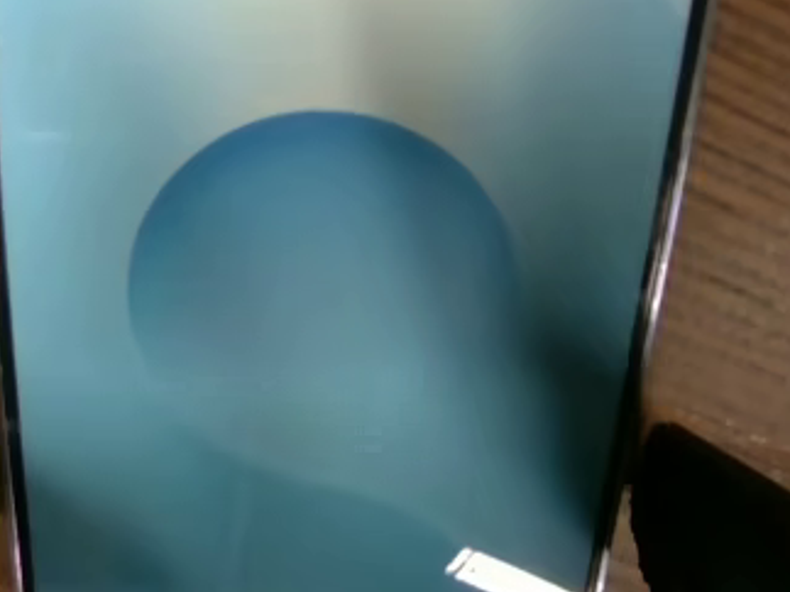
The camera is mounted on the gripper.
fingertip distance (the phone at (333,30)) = 0.052 m
